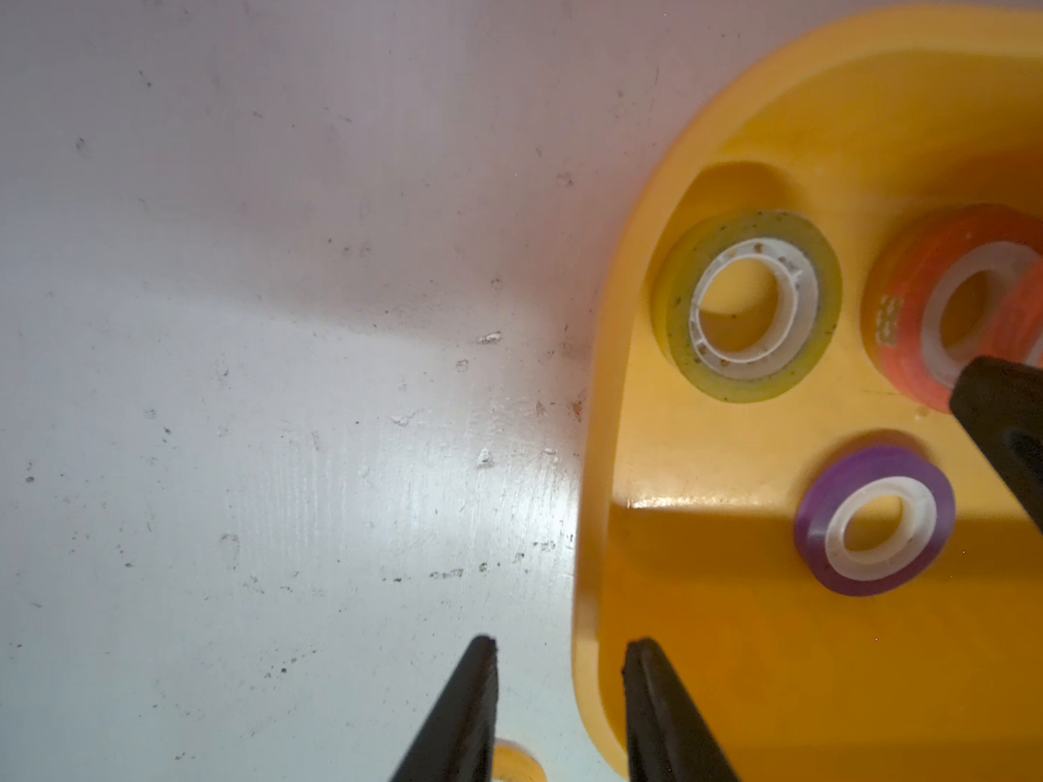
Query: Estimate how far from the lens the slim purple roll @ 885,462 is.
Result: 16.1 centimetres
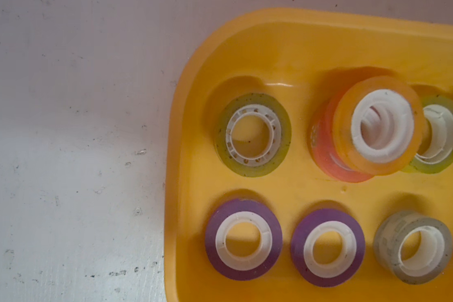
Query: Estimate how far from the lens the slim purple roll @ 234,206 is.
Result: 18.7 centimetres
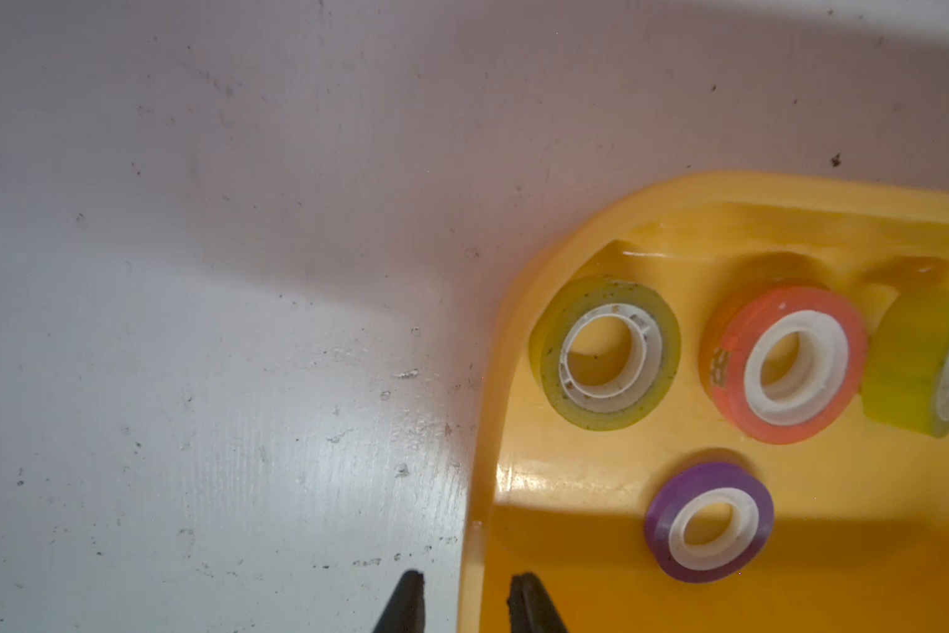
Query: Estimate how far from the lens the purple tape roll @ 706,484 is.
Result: 17.4 centimetres
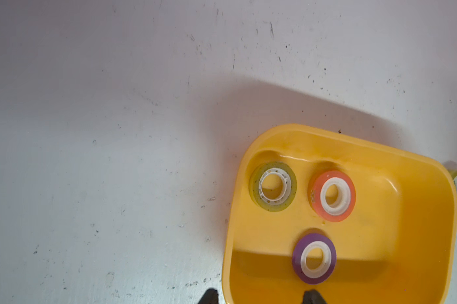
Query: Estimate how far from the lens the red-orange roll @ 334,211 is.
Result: 25.2 centimetres
